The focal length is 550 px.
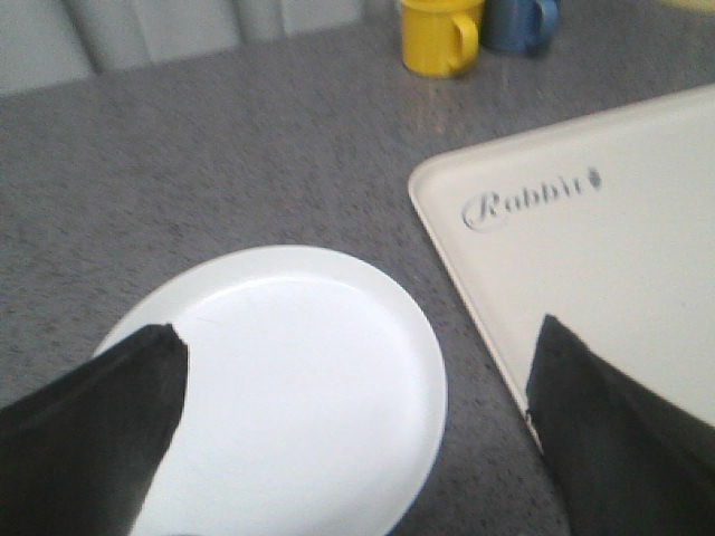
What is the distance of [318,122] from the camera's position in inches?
18.10

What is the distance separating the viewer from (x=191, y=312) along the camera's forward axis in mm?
327

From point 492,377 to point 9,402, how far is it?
26.5cm

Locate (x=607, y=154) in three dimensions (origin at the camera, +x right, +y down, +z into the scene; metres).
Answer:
(0.176, -0.063, 0.391)

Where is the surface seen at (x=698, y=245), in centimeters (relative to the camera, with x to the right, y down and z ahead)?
(20.3, 0.1, 33.0)

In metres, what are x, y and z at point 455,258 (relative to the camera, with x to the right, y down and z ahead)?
(0.060, 0.009, 0.340)

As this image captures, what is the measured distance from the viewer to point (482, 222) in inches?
14.13

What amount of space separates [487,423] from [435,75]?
32.3cm

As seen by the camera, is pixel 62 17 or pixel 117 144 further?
pixel 62 17

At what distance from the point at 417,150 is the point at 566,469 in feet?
1.12

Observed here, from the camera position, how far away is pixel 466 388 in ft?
0.95

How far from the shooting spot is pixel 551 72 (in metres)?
0.48

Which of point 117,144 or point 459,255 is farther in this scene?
point 117,144

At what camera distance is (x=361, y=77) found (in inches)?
19.79

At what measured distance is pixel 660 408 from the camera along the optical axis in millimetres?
80

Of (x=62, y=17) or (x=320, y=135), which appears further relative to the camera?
(x=62, y=17)

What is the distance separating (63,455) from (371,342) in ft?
0.78

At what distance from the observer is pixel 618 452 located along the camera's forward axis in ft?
0.27

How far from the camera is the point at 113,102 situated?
20.09 inches

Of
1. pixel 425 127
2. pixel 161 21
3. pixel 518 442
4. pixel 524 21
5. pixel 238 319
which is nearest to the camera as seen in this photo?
pixel 518 442

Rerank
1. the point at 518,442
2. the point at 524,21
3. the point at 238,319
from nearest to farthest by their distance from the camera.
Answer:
the point at 518,442 < the point at 238,319 < the point at 524,21

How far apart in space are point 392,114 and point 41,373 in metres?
0.31
